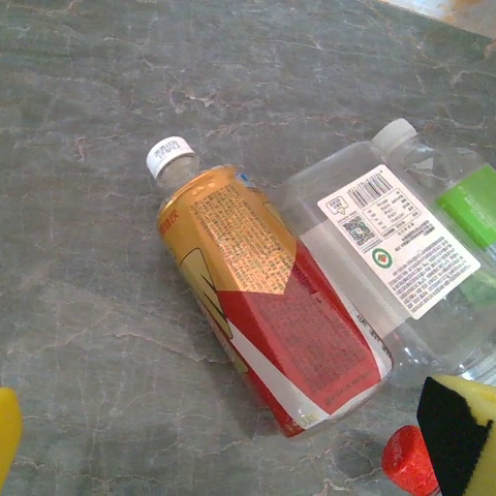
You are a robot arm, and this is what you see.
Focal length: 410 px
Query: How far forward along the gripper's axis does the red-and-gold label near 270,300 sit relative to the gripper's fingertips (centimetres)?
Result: Still 9.7 centimetres.
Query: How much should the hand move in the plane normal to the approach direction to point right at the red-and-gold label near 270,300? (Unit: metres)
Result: Go 0.025 metres to the right and 0.036 metres down.
